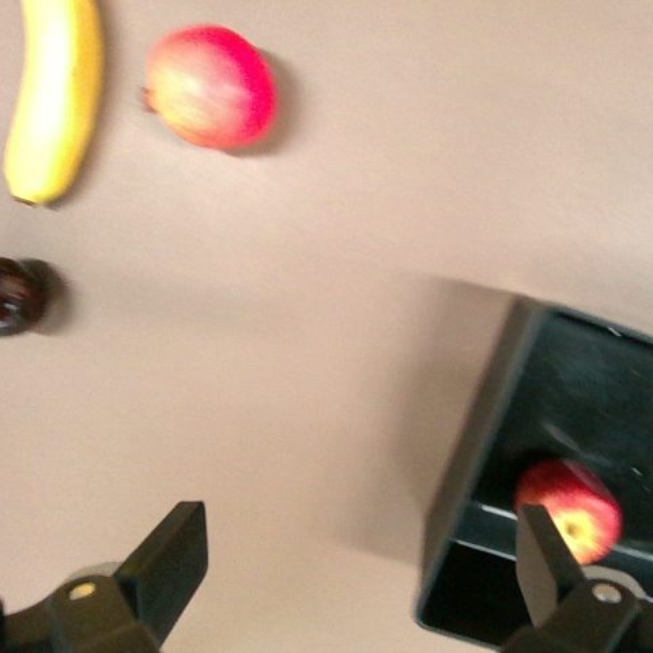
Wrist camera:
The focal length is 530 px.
Q: How far ahead of your fingertips is the red-pink round fruit near (210, 86), counting only the way the gripper faces?
A) 45.8 centimeters
B) 17.2 centimeters
C) 28.1 centimeters
D) 74.8 centimeters
A: B) 17.2 centimeters
Q: Am I to the right of the dark round fruit near (0, 295), meaning I should slide left?
A) No
B) Yes
A: B) Yes
Q: how do i move the hand so it points straight at the red-pink round fruit near (210, 86), left/right and up/down
A) right 10.2 centimeters and down 19.8 centimeters
B) left 10.2 centimeters and up 19.8 centimeters
C) right 10.2 centimeters and up 19.8 centimeters
D) left 10.2 centimeters and down 19.8 centimeters
A: B) left 10.2 centimeters and up 19.8 centimeters
